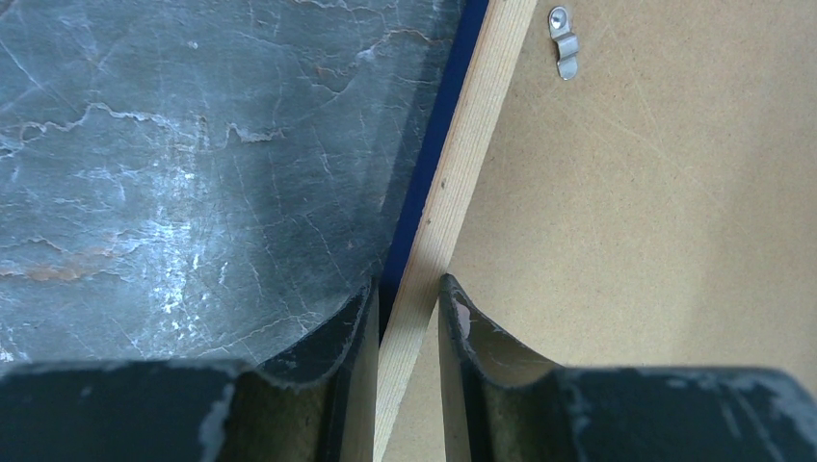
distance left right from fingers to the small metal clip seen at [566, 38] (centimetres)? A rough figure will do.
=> 5 centimeters right.
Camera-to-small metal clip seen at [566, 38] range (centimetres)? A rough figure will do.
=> Around 14 centimeters.
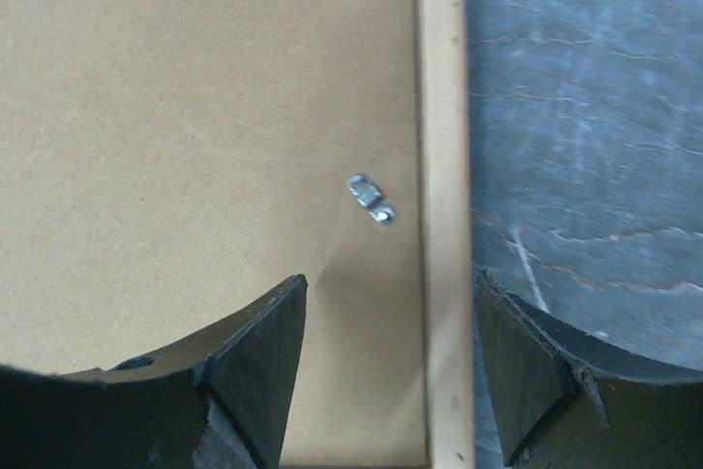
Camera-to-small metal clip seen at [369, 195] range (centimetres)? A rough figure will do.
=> Around 16 centimeters.
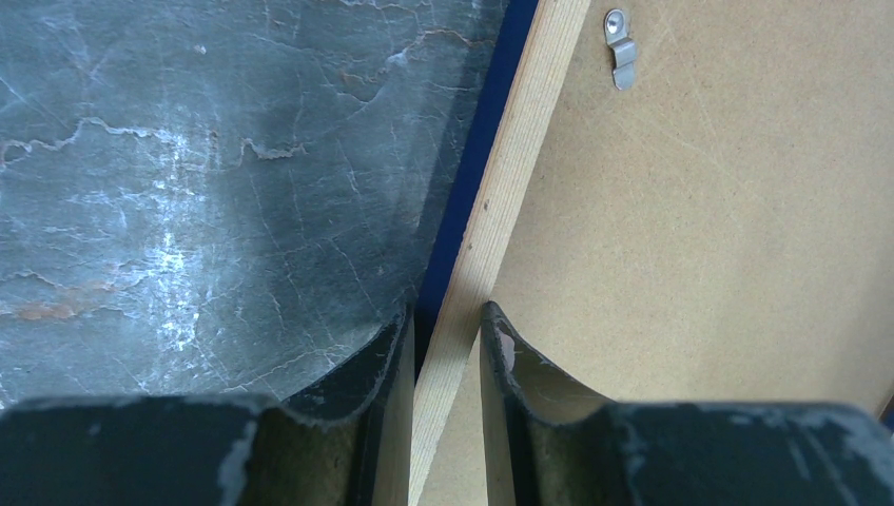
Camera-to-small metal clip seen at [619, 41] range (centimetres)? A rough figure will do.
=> Around 14 centimeters.
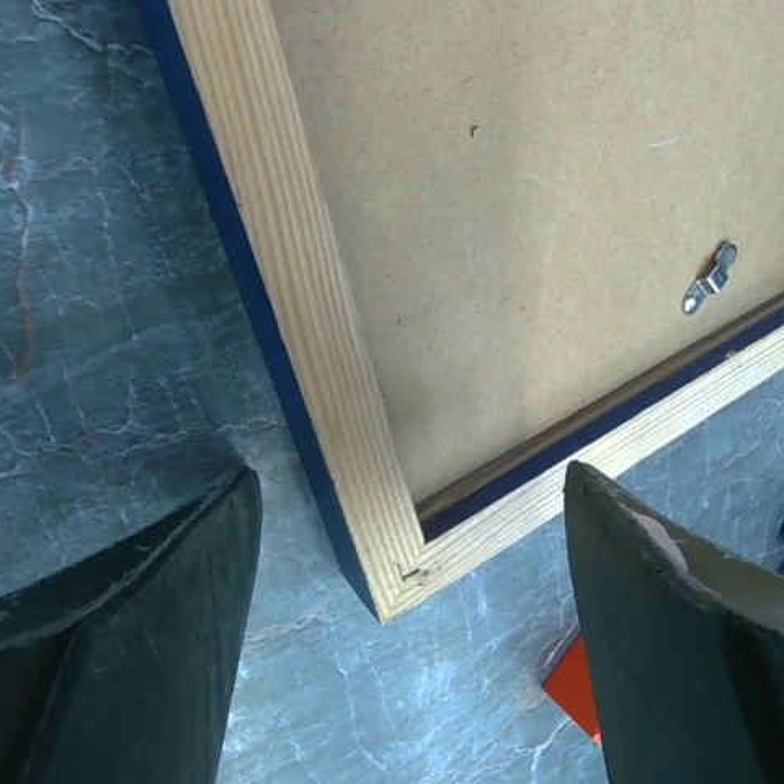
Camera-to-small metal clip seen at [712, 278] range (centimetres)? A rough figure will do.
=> Around 20 centimeters.
